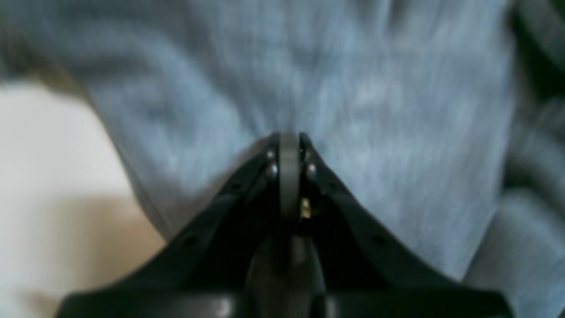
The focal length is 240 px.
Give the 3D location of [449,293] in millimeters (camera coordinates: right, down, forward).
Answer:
(27, 22, 39)

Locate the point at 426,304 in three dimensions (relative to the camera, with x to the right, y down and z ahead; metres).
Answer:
(0.022, 0.023, 0.038)

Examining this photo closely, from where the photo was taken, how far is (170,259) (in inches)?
2.21

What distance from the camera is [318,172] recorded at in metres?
0.093

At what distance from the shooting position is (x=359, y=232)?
6.4cm

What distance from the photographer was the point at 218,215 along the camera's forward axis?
0.231 feet

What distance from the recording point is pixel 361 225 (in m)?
0.066

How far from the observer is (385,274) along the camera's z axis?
52 mm

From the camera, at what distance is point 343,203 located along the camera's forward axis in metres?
0.075

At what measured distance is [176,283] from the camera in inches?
1.95

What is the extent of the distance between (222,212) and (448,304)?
0.057m

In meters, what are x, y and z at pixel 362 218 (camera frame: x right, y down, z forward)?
(0.022, 0.016, 0.070)

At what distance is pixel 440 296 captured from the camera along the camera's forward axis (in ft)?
0.126
